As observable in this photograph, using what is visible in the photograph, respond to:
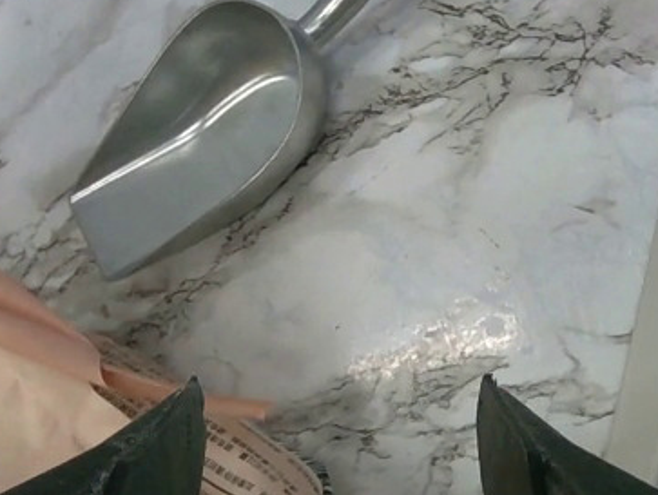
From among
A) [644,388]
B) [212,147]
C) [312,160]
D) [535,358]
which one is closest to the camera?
[644,388]

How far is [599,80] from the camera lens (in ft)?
0.878

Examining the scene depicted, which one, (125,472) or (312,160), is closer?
(125,472)

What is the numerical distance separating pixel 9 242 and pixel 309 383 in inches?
8.16

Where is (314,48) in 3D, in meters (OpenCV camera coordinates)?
(-0.005, -0.079, 0.294)

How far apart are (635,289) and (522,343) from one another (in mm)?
45

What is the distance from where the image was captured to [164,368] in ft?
1.127

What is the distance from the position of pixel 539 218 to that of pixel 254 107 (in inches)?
5.66

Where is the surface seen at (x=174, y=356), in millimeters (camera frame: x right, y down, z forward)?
(-74, 52, 342)

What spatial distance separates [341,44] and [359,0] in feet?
0.124

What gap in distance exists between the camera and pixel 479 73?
291 millimetres

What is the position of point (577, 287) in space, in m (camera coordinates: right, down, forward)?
(0.092, 0.015, 0.259)

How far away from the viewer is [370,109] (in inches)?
12.29

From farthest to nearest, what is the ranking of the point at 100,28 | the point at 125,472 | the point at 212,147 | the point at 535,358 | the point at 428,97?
1. the point at 100,28
2. the point at 212,147
3. the point at 428,97
4. the point at 535,358
5. the point at 125,472

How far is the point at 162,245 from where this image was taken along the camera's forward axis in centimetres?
32.5

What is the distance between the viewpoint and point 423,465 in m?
0.277

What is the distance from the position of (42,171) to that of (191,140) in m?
0.105

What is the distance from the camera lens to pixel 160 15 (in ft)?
1.241

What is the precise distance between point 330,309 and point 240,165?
8.3 centimetres

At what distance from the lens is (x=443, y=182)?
29.1 cm

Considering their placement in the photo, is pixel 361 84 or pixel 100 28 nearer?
pixel 361 84

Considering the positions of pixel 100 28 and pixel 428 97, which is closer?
pixel 428 97

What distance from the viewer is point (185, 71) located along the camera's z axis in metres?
0.330
